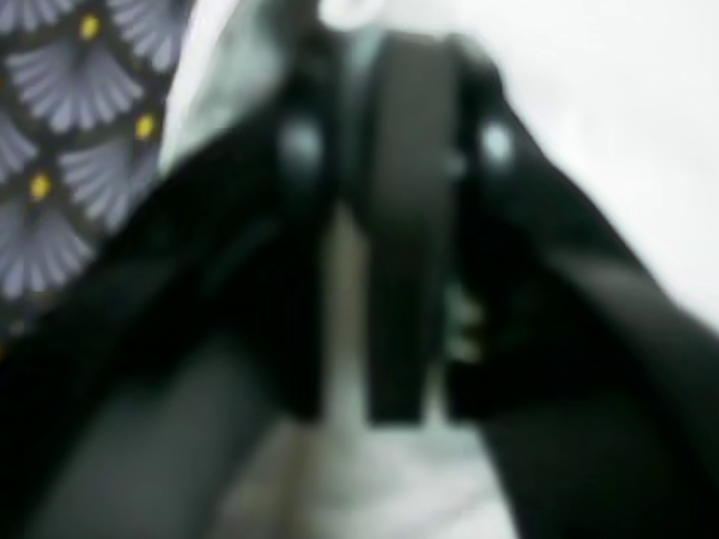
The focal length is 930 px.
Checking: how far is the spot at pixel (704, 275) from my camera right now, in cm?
21.8 cm
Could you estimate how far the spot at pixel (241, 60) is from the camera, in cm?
21.5 cm
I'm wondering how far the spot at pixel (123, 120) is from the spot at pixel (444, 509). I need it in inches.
4.5 in
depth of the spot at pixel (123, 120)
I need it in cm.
21.6 cm
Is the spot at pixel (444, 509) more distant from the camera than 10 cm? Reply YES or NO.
YES
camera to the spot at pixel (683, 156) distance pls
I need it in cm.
22.1 cm
